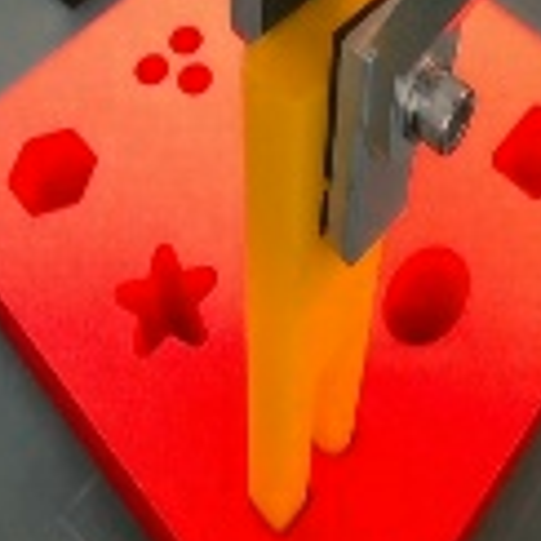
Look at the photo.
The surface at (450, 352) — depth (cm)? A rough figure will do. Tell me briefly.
It's roughly 24 cm from the lens.
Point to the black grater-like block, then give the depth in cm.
I don't see a black grater-like block.
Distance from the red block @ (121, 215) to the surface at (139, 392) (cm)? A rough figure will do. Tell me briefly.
~6 cm
